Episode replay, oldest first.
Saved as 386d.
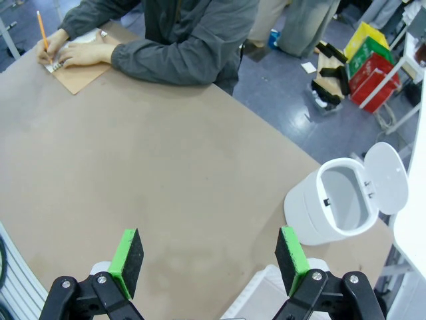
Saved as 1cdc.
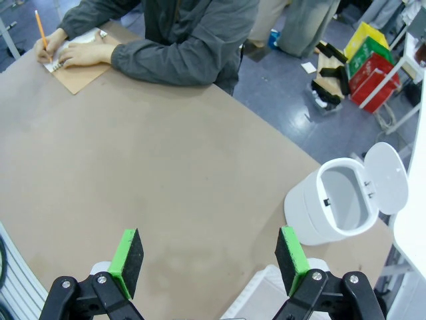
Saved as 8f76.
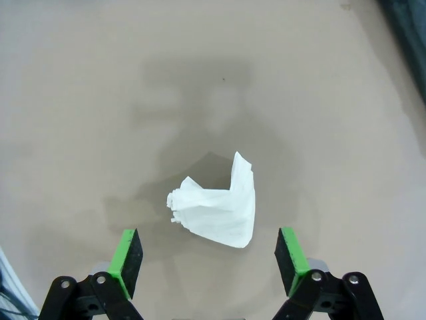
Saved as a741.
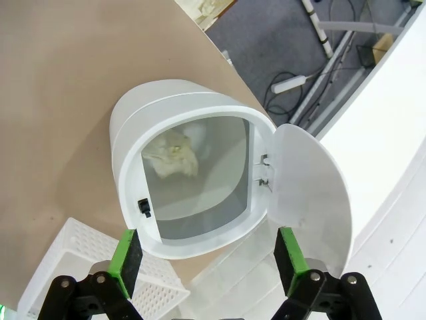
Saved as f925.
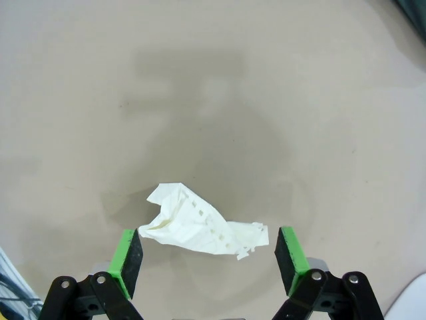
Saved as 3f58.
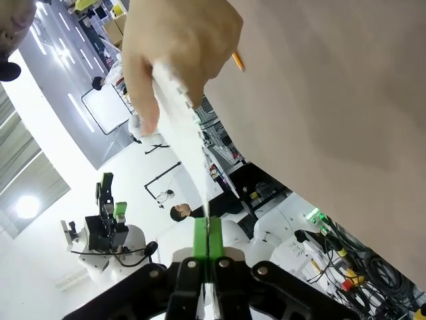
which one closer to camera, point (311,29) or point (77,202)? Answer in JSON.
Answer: {"answer": "point (311,29)"}
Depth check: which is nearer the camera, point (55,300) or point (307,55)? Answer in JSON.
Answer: {"answer": "point (307,55)"}
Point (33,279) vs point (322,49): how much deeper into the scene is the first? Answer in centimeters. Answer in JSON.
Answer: {"answer_cm": 304.6}
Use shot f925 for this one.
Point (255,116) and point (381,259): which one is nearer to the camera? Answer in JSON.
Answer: {"answer": "point (255,116)"}
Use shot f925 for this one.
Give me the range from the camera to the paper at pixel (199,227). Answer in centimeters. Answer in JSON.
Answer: {"answer_cm": 16.0}
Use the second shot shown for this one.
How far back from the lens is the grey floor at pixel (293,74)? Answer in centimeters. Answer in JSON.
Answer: {"answer_cm": 188.2}
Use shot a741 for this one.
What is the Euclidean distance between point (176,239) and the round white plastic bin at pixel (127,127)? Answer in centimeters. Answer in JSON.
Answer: {"answer_cm": 10.8}
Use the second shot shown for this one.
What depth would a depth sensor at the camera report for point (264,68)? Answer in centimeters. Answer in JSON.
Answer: {"answer_cm": 185.5}
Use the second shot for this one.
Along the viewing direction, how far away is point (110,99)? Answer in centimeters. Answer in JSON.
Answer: {"answer_cm": 52.3}
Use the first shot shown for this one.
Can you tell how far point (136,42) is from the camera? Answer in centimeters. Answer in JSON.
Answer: {"answer_cm": 51.9}
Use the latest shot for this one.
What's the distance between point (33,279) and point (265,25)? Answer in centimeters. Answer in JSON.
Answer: {"answer_cm": 507.2}
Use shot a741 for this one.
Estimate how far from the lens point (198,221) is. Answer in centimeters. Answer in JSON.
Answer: {"answer_cm": 24.0}
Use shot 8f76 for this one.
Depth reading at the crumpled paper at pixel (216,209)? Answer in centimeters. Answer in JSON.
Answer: {"answer_cm": 14.8}
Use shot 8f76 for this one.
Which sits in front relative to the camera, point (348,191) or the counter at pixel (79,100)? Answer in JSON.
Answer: {"answer": "counter at pixel (79,100)"}
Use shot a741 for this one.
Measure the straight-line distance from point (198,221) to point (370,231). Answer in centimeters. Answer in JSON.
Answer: {"answer_cm": 128.4}
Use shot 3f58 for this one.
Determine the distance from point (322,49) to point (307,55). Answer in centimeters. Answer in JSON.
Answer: {"answer_cm": 2.6}
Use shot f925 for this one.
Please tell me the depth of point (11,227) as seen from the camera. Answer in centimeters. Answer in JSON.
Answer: {"answer_cm": 17.6}
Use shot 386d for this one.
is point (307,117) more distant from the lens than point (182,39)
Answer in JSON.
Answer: {"answer": true}
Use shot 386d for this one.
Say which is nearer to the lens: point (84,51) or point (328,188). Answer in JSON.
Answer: {"answer": "point (328,188)"}
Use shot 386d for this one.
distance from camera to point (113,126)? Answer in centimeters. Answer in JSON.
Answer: {"answer_cm": 49.7}
